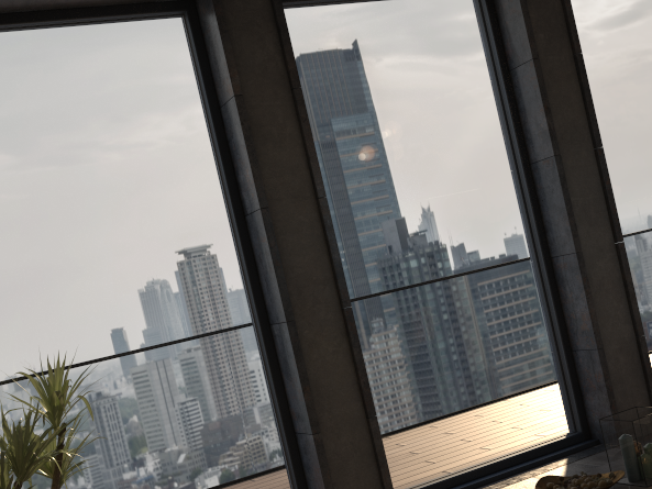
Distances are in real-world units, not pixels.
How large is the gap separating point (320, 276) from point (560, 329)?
1.74 m

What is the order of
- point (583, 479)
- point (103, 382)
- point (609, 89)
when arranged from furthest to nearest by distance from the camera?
point (609, 89)
point (103, 382)
point (583, 479)

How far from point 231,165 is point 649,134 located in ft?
9.77

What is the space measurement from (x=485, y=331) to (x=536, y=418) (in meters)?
0.64

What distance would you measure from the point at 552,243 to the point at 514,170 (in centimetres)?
51

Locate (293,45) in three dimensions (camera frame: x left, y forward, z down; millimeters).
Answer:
(182, 5585, -1121)

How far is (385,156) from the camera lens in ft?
18.8

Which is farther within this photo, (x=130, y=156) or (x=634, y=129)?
(x=634, y=129)

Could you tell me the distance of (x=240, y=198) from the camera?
5.30m

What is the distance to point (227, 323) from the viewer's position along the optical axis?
5.22 meters

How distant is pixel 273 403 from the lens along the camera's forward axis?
5.26 meters

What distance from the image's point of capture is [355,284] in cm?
554

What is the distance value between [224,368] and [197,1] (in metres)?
1.97

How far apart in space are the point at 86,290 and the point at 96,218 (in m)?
0.37

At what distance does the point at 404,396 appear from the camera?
5.57m

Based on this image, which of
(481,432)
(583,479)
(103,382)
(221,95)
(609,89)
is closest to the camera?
(583,479)

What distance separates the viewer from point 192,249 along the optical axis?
5203mm

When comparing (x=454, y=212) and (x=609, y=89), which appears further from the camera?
(x=609, y=89)

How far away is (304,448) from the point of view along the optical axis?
516cm

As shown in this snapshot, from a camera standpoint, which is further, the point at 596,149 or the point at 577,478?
the point at 596,149

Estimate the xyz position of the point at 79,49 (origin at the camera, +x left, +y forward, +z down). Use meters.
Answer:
(1.25, 5.12, -0.99)

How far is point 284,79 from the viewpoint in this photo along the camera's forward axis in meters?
5.24

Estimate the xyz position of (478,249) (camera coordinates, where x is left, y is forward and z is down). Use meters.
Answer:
(-0.93, 5.89, 0.03)
